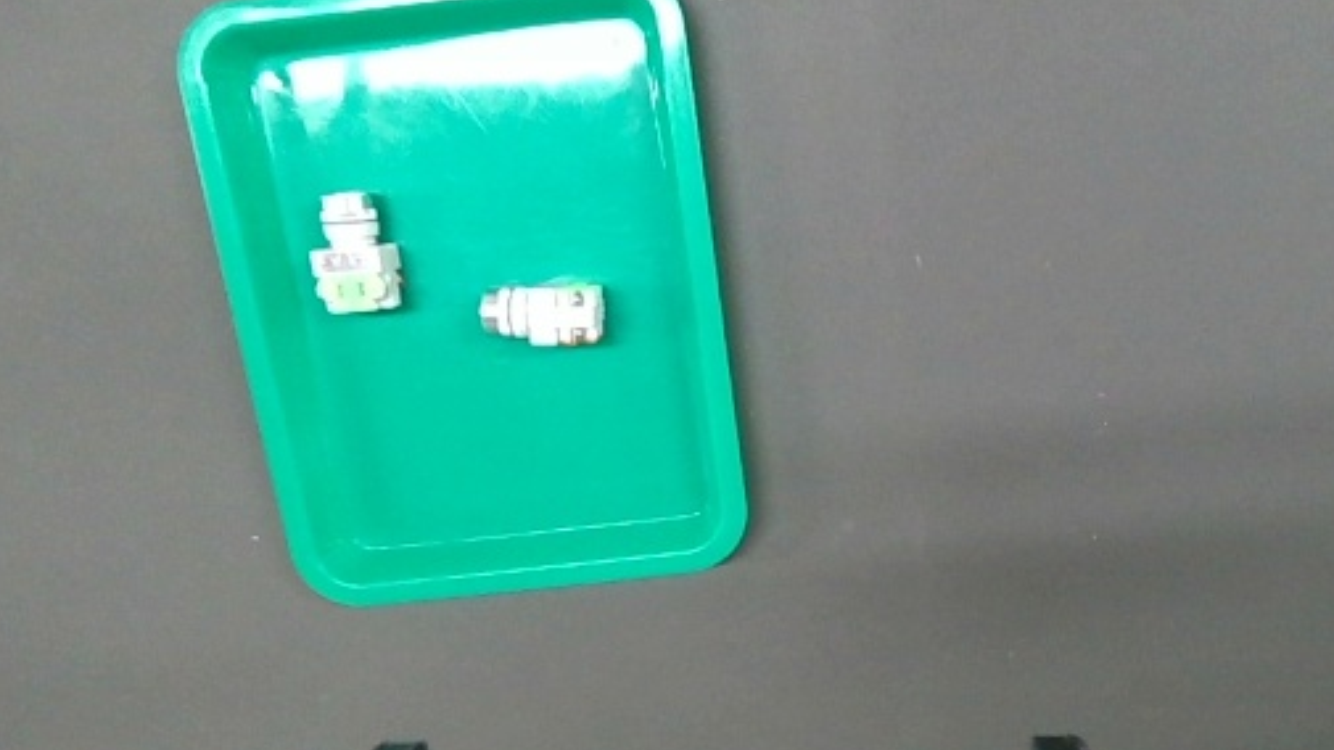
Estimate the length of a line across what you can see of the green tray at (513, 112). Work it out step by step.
Real size: about 26.5 cm
Opposite edges: (234, 315), (714, 254)
Size in the image = sqrt((714 - 234)^2 + (315 - 254)^2) = 484 px
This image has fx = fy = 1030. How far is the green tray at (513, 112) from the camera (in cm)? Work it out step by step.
Distance = focal length * real size / size in the image = 1030 * 26.5 / 484 = 56.4 cm
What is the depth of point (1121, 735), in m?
0.65
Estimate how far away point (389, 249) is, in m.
0.56
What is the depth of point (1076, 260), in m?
0.57
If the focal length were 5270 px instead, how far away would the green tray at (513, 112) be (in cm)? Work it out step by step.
Distance = focal length * real size / size in the image = 5270 * 26.5 / 484 = 288.5 cm
